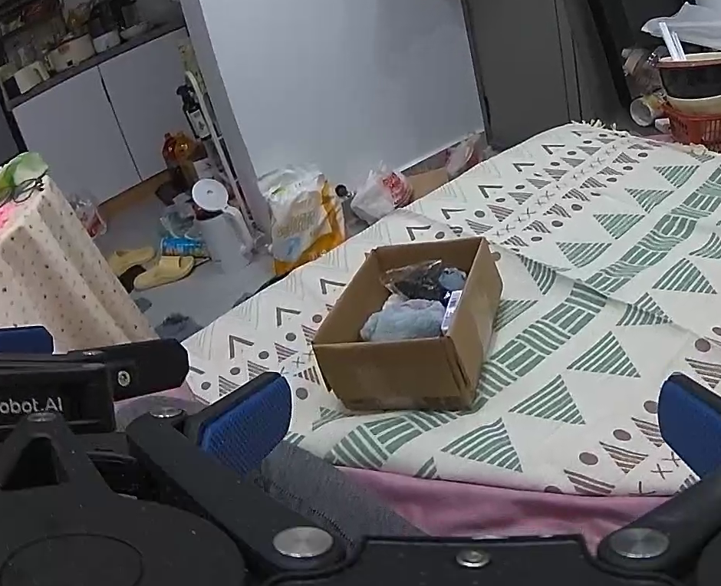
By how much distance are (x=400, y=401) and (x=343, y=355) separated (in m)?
0.077

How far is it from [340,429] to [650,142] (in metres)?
0.743

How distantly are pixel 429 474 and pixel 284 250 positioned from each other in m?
1.277

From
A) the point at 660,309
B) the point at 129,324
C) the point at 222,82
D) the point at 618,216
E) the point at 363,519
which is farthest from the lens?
the point at 222,82

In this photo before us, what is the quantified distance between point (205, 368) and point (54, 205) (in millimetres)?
439

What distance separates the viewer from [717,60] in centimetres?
74.2

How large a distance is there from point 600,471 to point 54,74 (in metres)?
2.828

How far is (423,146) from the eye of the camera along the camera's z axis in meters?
2.013

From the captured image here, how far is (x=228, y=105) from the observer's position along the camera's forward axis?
165.7 cm

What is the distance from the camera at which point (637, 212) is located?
29.91 inches

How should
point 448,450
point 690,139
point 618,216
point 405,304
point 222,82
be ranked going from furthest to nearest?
point 222,82 > point 690,139 > point 618,216 > point 405,304 > point 448,450

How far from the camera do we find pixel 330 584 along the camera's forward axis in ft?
0.179

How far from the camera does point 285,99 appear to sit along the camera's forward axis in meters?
1.707

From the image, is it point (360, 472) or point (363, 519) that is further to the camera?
point (360, 472)

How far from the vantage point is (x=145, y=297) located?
6.356ft

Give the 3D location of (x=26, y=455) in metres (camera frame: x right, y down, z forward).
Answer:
(-0.056, 0.027, 0.080)

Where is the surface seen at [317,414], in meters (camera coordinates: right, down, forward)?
(-0.052, 0.141, 0.659)

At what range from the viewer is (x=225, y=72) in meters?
1.585

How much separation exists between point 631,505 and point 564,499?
0.192 feet

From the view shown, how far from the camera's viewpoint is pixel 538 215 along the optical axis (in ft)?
2.742

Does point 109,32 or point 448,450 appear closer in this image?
point 448,450

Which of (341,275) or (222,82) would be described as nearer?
(341,275)

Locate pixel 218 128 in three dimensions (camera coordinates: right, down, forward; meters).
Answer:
(-0.497, -0.544, 1.863)
